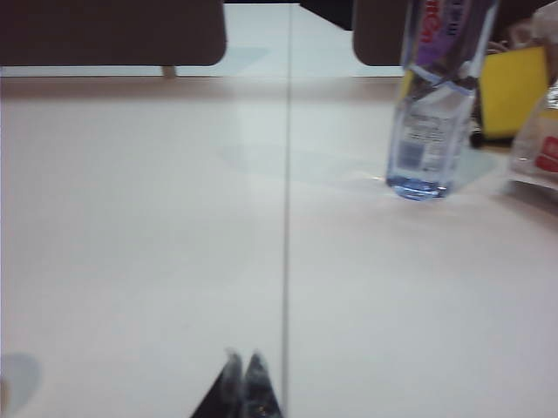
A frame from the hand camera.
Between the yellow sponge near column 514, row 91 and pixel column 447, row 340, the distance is 33.1 cm.
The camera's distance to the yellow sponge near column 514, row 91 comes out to 44.6 cm.
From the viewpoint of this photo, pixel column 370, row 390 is 21.9 cm away.
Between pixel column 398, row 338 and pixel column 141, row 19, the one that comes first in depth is pixel column 398, row 338.
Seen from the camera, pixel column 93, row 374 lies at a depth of 22.9 cm.
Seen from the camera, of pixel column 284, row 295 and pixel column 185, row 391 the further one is pixel column 284, row 295.
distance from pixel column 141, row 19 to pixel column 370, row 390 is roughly 60.3 cm
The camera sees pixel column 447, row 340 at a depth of 24.5 cm.
